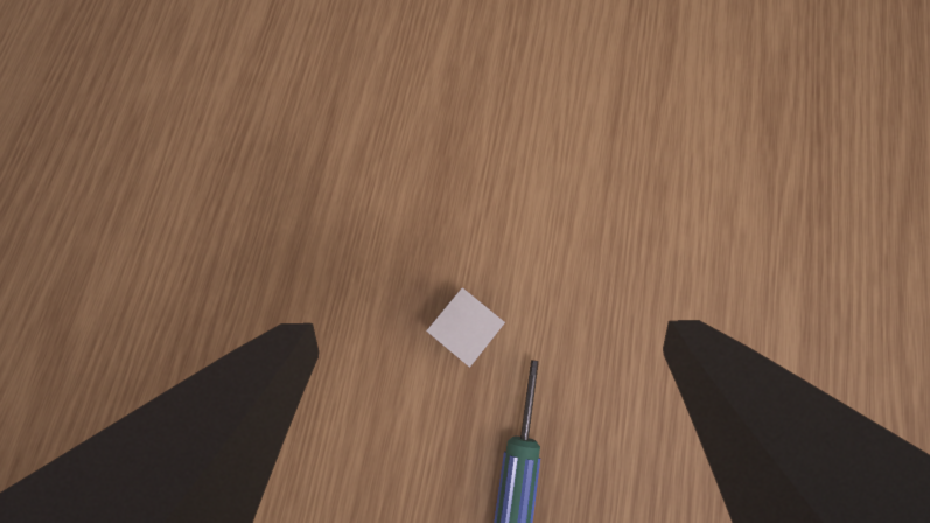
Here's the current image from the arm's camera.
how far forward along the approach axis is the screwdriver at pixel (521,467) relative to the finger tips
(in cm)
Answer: Roughly 12.2 centimeters.
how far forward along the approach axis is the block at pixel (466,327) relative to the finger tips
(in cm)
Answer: Roughly 16.7 centimeters.
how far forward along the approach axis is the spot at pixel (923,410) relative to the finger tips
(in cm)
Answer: Roughly 16.4 centimeters.
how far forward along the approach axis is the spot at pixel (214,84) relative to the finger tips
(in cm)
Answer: Roughly 31.5 centimeters.
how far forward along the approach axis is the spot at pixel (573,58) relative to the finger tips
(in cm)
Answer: Roughly 33.9 centimeters.
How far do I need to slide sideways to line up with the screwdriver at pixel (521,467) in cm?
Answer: Right: 1.9 centimeters.
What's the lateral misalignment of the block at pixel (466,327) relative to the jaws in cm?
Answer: Left: 1.6 centimeters.
